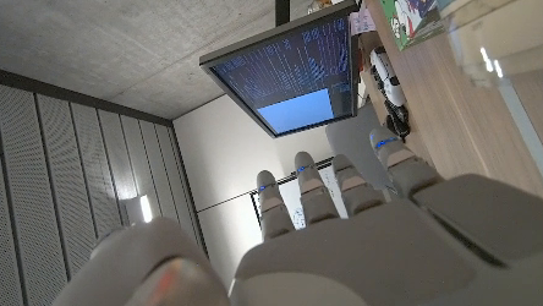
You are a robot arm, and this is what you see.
The camera's distance to point column 214, row 181 comes out to 8ft.
The distance separating point column 467, row 4 and point column 55, row 285 is roughly 6ft.
Relative to the camera, point column 257, row 160 sits at a depth of 8ft.
Relative to the camera, point column 27, row 125 sits at a depth of 4ft.
From where the picture was taken, point column 55, row 285 is about 4ft away.
In camera coordinates, point column 126, row 28 has a depth of 4ft.
Comparing point column 467, row 4 and point column 158, row 116, the smaller distance from the camera belongs to point column 467, row 4.
